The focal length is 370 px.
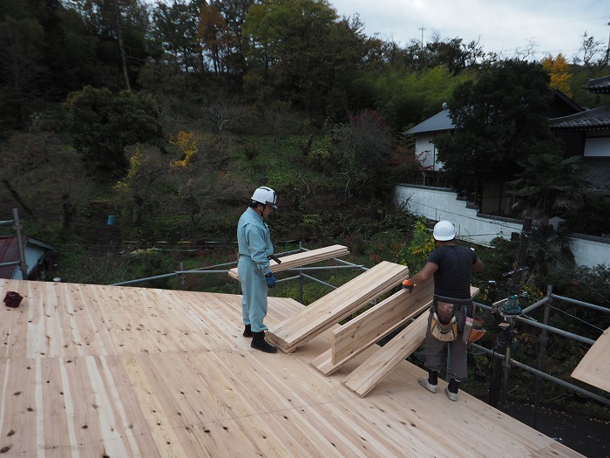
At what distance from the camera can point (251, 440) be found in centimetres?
233

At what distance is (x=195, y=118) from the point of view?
21891 millimetres

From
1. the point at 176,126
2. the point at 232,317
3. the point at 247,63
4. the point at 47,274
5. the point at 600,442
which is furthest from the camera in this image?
the point at 247,63

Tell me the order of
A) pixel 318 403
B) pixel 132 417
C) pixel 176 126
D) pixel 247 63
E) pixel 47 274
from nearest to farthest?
pixel 132 417 < pixel 318 403 < pixel 47 274 < pixel 176 126 < pixel 247 63

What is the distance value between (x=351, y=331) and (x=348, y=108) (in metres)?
24.0

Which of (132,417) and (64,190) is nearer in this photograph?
(132,417)

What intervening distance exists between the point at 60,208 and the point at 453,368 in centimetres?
1424

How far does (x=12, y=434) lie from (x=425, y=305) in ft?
10.9

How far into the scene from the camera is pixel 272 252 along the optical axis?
3.76 metres

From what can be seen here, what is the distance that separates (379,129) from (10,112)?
727 inches

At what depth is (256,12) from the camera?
26.6 m

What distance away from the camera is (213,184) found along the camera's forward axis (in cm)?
1380

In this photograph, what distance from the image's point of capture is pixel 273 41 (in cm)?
2581

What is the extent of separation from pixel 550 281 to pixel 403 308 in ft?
24.5

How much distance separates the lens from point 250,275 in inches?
142

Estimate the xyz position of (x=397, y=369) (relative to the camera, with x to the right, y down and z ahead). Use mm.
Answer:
(910, 1376, 3613)

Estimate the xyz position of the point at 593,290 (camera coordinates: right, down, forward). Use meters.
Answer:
(6.67, 1.41, 8.51)

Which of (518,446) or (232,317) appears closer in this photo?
(518,446)

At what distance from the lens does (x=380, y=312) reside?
3.37m

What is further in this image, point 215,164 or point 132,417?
point 215,164

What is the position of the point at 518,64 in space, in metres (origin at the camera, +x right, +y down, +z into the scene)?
(7.40, -5.72, 12.80)

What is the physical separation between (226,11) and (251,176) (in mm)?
17219

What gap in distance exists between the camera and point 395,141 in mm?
20047
